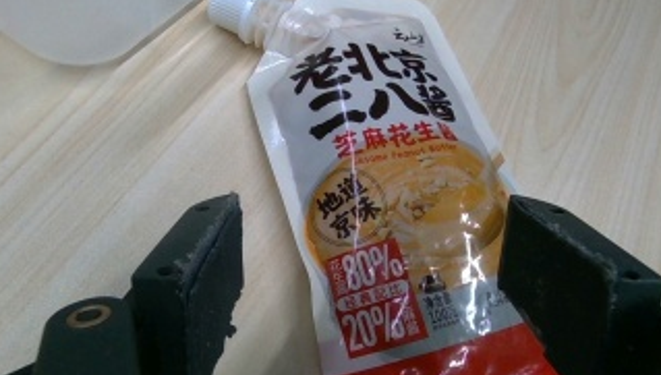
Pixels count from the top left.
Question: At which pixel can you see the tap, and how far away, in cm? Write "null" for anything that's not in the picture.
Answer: null

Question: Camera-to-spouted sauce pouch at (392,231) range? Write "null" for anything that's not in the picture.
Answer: 13.4 cm.

